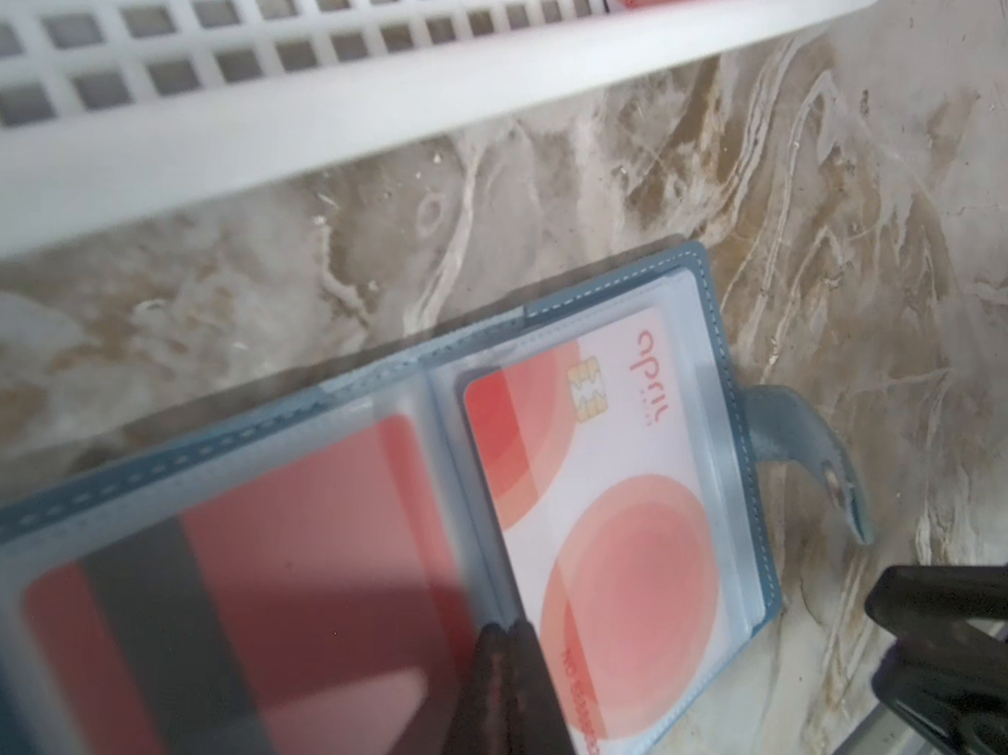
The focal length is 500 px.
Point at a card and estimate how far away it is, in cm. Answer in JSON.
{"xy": [581, 433], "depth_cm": 10.4}
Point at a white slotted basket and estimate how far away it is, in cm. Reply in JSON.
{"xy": [67, 69], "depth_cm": 7.1}
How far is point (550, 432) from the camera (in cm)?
10.0
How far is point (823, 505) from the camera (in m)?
0.165
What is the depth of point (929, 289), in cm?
20.3
